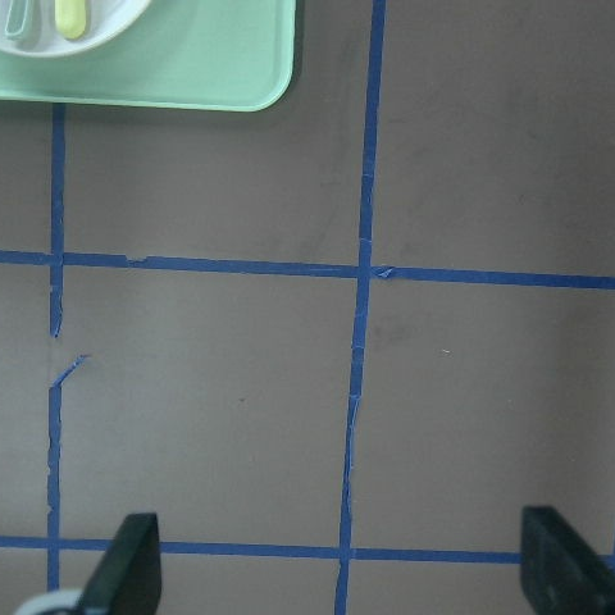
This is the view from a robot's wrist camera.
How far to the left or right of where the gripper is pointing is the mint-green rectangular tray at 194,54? 0.089 meters to the left
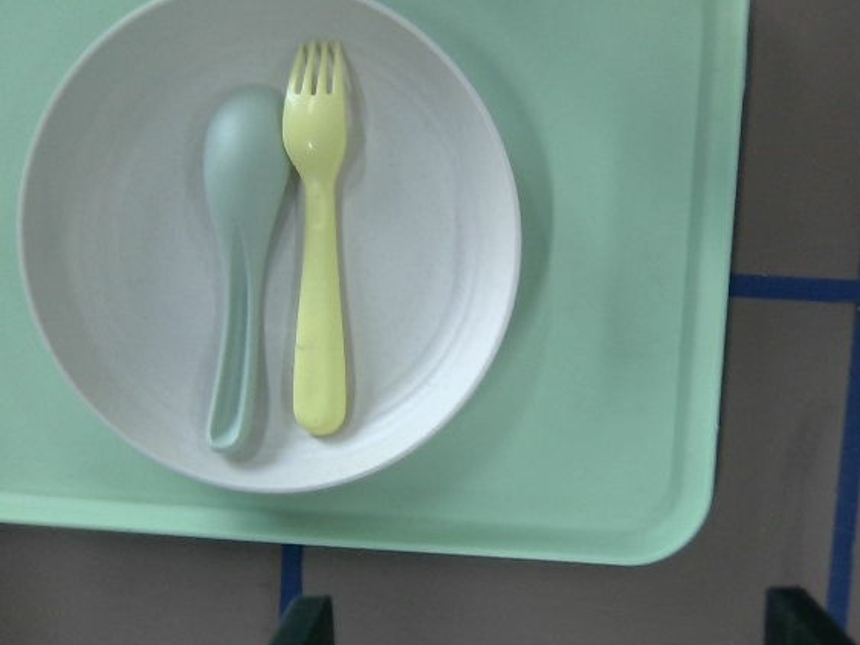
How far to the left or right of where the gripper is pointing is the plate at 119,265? 0.168 meters to the left
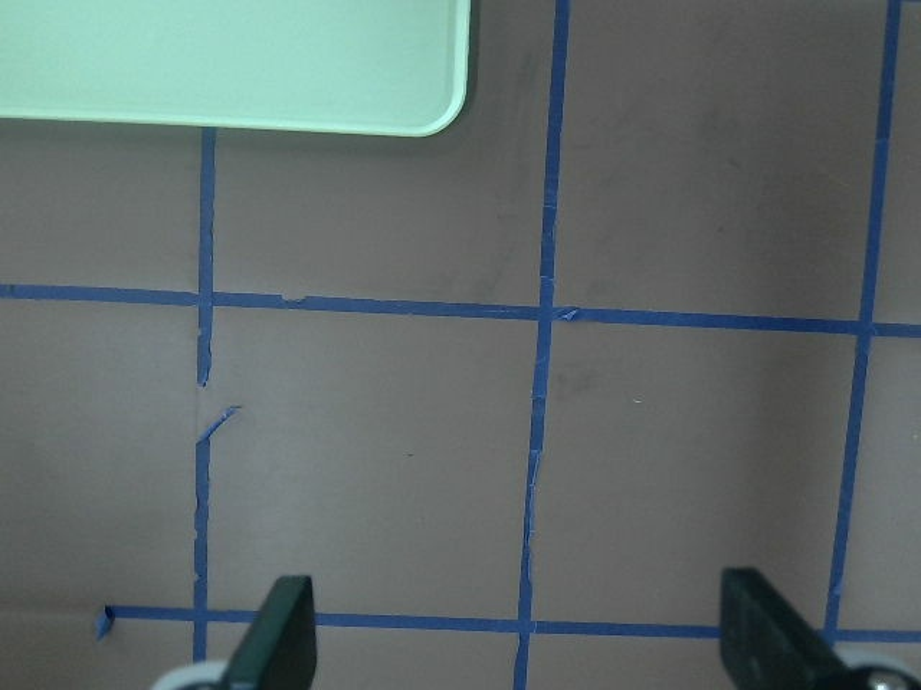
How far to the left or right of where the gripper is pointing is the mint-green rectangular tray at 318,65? 0.114 meters to the left
